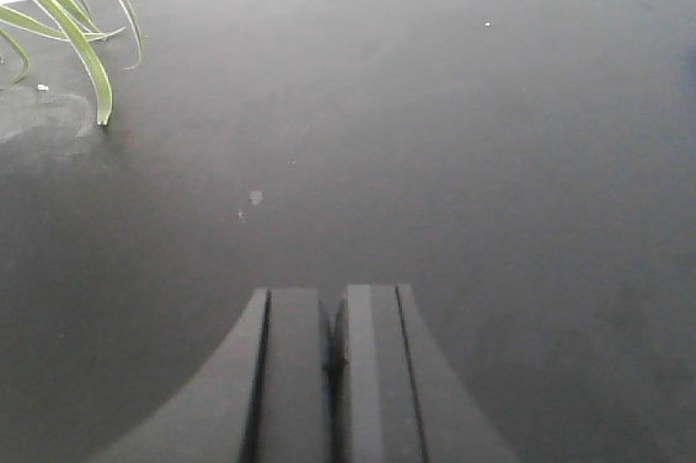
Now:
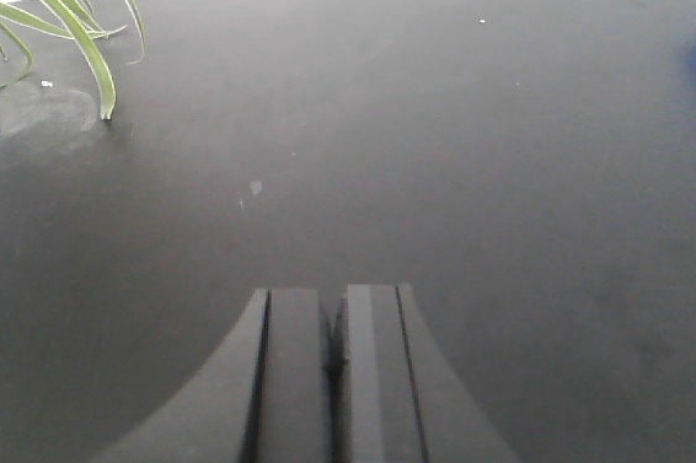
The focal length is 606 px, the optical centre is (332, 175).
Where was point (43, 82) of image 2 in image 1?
[39, 86]
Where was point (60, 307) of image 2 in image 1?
[53, 323]
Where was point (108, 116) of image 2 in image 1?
[105, 121]
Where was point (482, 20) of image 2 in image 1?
[487, 23]
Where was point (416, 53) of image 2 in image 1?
[420, 57]
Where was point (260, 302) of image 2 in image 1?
on the gripper
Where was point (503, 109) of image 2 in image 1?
[510, 116]
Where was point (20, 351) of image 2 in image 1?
[11, 370]
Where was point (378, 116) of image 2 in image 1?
[381, 122]
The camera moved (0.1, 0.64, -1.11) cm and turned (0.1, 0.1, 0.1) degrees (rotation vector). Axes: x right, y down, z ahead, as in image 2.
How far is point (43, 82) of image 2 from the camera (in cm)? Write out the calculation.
Same point in image 1: (39, 86)
Lens distortion: small
Without the rotation = (39, 86) rotated by (-0.1, -0.1, -0.1) degrees = (38, 88)
Shift in y = 88 - 82 = 6 px, too small to triangulate
Depth ~ 57.2 cm
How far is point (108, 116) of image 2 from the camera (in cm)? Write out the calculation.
Same point in image 1: (105, 121)
Lens distortion: small
Without the rotation = (105, 121) rotated by (-0.1, -0.1, -0.1) degrees = (104, 122)
Shift in y = 122 - 116 = 6 px, too small to triangulate
Depth ~ 49.3 cm
